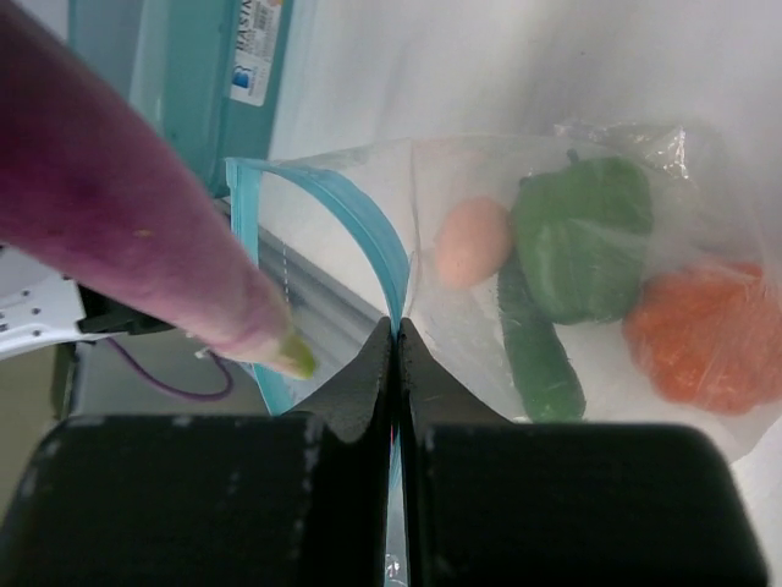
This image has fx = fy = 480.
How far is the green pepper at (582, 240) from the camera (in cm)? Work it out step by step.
Actual size ≈ 11.1 cm
Opposite edges: (582, 160), (582, 321)
Apparent size = 321 − 160 = 161 px
Distance = focal length × actual size ÷ apparent size = 480 × 11.1 ÷ 161 = 33.1 cm
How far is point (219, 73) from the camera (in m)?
0.38
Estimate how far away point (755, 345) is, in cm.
26.6
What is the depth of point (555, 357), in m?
0.34
